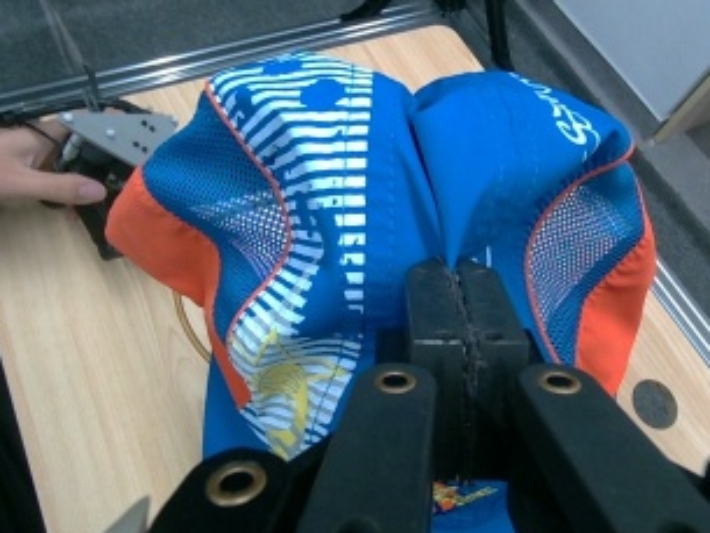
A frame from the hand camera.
Along the viewing direction, how far away is the spot at x=166, y=89?
A) 0.339 m B) 0.194 m C) 0.591 m
C
I need to know if the blue cap at x=378, y=187 is closer than 0.084 m to the camera.
A) No B) Yes
A
Find the real distance, not the image one, between the blue cap at x=378, y=187 and the spot at x=341, y=91.
A) 0.030 m B) 0.058 m C) 0.114 m D) 0.224 m
A
The spot at x=257, y=510 closer than the spot at x=280, y=182?
A) Yes B) No
A
Estimate the distance that separates the spot at x=268, y=243 and the spot at x=280, y=182.
A) 0.016 m B) 0.026 m
A
